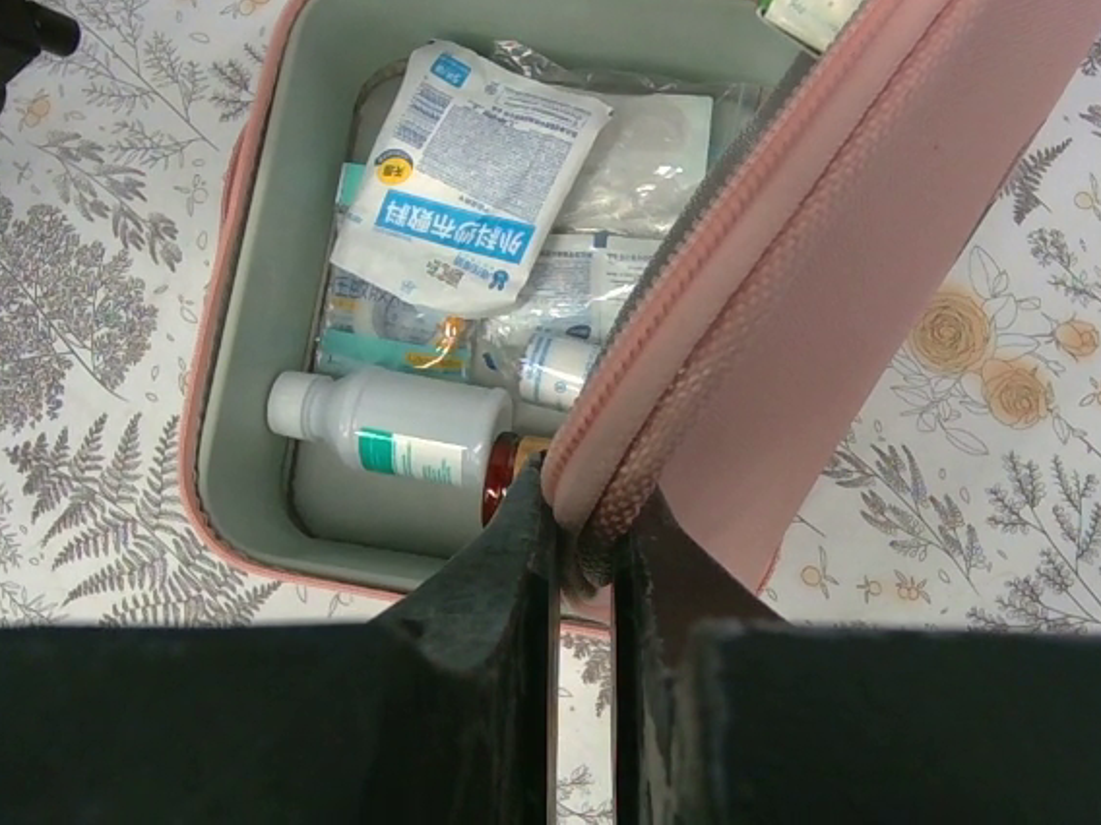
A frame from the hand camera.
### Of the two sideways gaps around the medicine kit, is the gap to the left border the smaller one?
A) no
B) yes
A

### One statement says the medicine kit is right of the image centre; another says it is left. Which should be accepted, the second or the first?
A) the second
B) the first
B

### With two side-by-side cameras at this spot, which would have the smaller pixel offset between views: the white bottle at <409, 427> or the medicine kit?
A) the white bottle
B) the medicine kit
A

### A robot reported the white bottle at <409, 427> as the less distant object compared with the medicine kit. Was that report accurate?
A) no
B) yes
A

